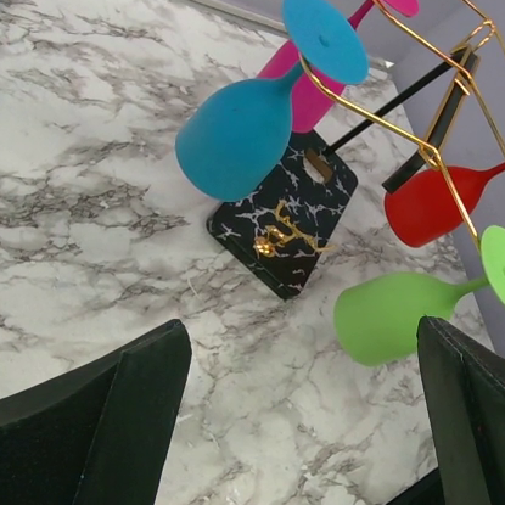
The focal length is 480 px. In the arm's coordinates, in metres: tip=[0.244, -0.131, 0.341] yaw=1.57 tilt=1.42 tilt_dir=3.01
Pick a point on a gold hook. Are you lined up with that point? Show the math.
Gold hook: at (265, 243)
Spot straight below the gripper: (43, 445)
Gap right in the picture ~ 0.176 m
Gap up in the picture ~ 0.240 m
Picture right, in the arm's axes = (cos(yaw), sin(yaw)) = (cos(1.57), sin(1.57)) = (0.001, 1.000)
Picture up, in the arm's axes = (-sin(yaw), cos(yaw)) = (-1.000, 0.001)
Move = gap right * picture right + gap up * picture up = 0.176 * (0.001, 1.000) + 0.240 * (-1.000, 0.001) = (-0.240, 0.176) m
Target = tip + move = (0.244, -0.131) + (-0.240, 0.176) = (0.004, 0.045) m
Length of the move = sqrt((-0.240)**2 + 0.176**2) = 0.298 m
Lined up (within 0.02 m)? 0.298 >= 0.02, so no
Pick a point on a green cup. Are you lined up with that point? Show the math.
Green cup: at (379, 313)
Spot straight below the gripper: (43, 445)
Gap right in the picture ~ 0.205 m
Gap up in the picture ~ 0.111 m
Picture right, in the arm's axes = (cos(yaw), sin(yaw)) = (cos(1.57), sin(1.57)) = (0.001, 1.000)
Picture up, in the arm's axes = (-sin(yaw), cos(yaw)) = (-1.000, 0.001)
Move = gap right * picture right + gap up * picture up = 0.205 * (0.001, 1.000) + 0.111 * (-1.000, 0.001) = (-0.111, 0.205) m
Target = tip + move = (0.244, -0.131) + (-0.111, 0.205) = (0.133, 0.074) m
Length of the move = sqrt((-0.111)**2 + 0.205**2) = 0.233 m
Lined up (within 0.02 m)? 0.233 >= 0.02, so no
